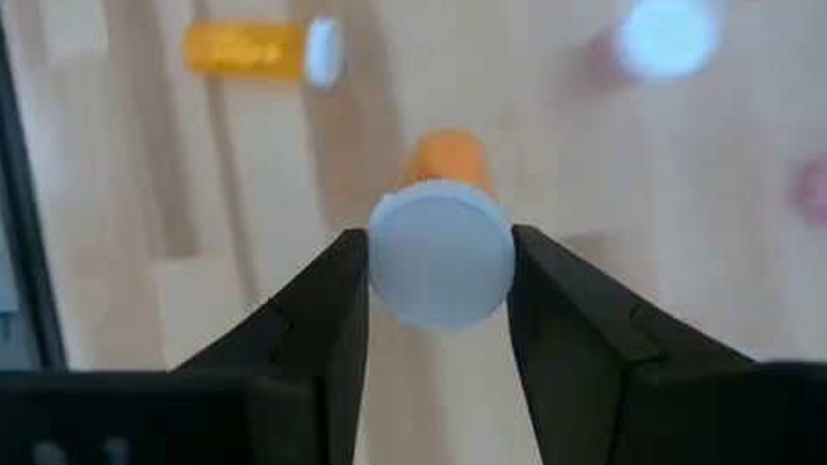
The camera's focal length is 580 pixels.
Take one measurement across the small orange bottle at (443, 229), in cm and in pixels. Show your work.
Real size ≈ 2.5 cm
Opposite edges: (368, 229), (511, 229)
Size in the image = 511 - 368 = 143 px
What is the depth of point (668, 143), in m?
0.229
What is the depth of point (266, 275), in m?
0.264
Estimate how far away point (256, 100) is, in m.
0.259
